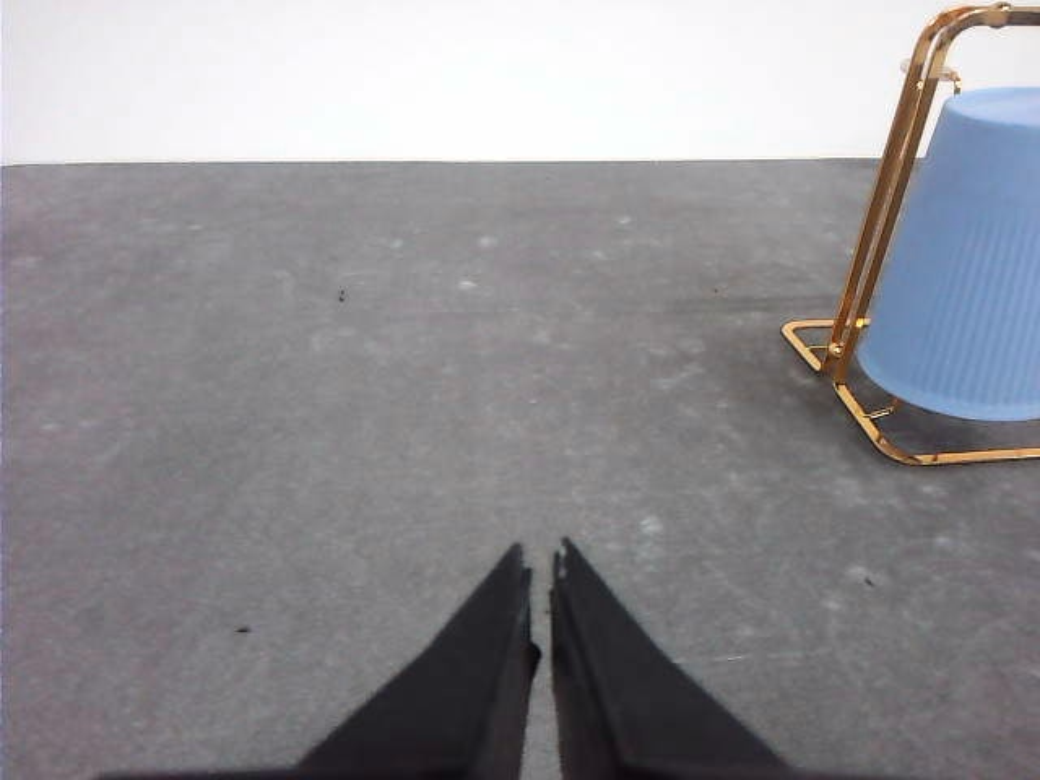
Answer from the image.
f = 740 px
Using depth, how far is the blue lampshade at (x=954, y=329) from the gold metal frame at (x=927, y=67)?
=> about 111 millimeters
